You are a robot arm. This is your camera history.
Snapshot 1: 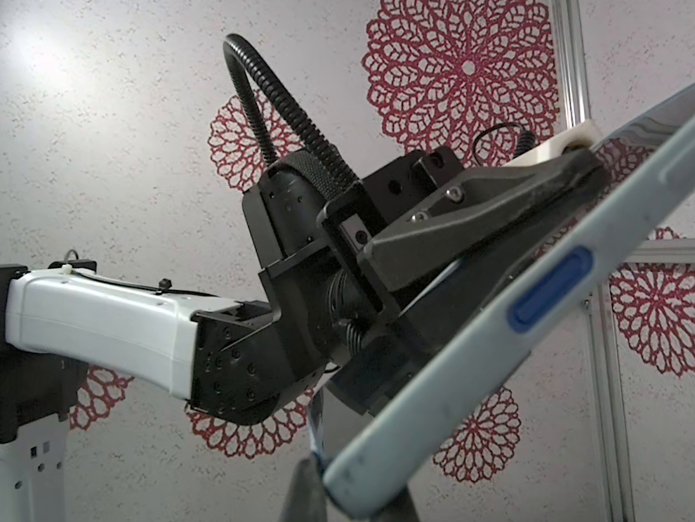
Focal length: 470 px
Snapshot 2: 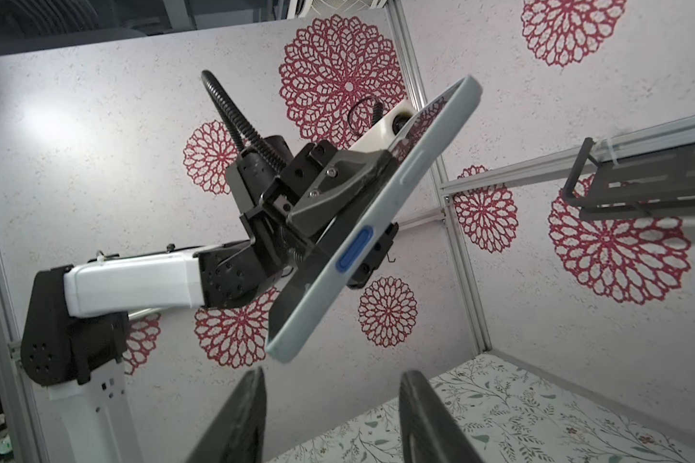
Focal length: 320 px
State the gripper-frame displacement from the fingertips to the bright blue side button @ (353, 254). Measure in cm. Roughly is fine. Right by 1cm / up by 1cm / forward by 5cm.
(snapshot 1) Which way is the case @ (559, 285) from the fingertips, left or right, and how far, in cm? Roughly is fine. Right by 4cm.
